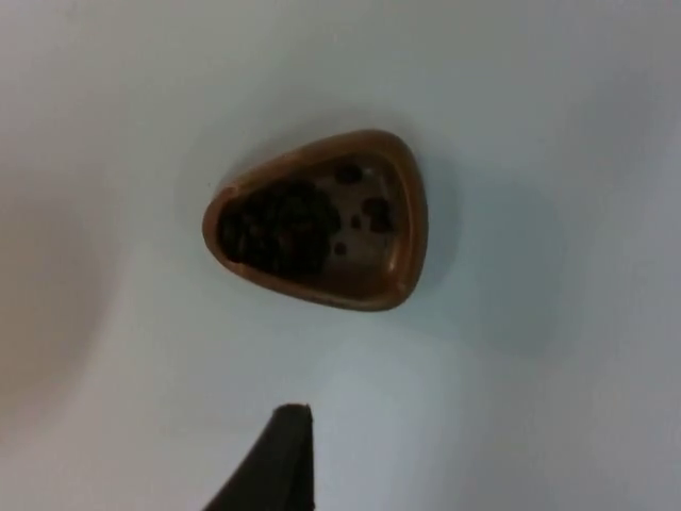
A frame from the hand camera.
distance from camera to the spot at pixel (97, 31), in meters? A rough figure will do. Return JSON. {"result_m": 0.28}
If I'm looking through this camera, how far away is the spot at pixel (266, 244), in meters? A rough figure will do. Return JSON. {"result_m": 0.28}
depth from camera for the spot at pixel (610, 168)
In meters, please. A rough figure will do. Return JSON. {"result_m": 0.28}
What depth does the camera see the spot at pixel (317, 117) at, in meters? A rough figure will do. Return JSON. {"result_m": 0.28}
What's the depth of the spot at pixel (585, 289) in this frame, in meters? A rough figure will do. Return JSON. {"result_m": 0.29}
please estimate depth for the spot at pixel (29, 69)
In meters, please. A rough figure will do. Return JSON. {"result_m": 0.28}
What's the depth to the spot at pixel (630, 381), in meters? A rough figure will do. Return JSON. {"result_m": 0.29}
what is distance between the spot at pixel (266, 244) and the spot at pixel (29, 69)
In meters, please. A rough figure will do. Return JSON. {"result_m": 0.13}
